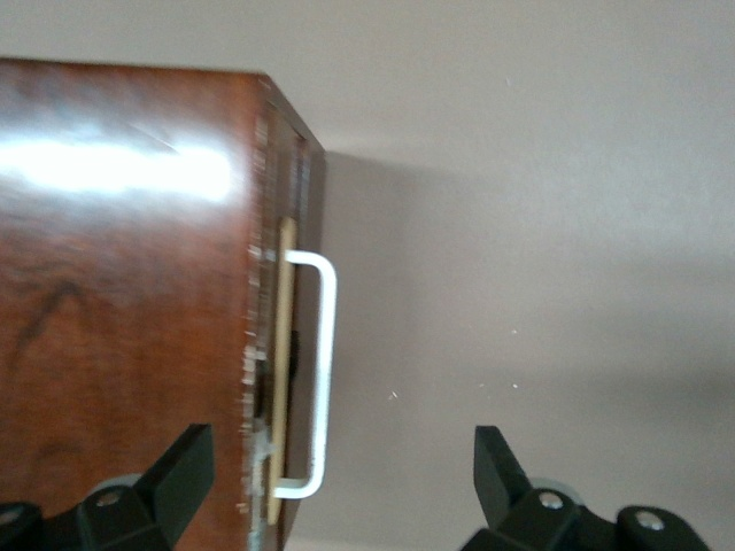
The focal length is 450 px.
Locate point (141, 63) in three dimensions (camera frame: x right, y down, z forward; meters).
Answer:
(-0.223, -0.211, 0.429)

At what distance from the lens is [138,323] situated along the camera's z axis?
0.23 metres

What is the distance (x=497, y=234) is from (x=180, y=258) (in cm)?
29.9

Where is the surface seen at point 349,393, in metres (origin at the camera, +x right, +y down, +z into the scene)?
(-0.022, 0.114, 0.450)

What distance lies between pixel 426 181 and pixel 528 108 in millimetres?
117

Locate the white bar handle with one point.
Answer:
(329, 369)

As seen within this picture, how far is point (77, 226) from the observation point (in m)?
0.23

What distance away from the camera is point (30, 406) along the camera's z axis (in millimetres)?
241

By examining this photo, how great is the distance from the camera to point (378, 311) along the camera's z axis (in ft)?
1.45

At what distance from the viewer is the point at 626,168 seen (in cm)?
41.6

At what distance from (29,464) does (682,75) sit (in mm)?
581

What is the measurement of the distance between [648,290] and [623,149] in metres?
0.14

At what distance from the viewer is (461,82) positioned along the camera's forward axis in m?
0.42

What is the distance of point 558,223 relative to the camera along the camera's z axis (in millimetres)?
424

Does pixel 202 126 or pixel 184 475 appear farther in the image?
pixel 202 126

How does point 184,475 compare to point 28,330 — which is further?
point 28,330

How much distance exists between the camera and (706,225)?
418 mm
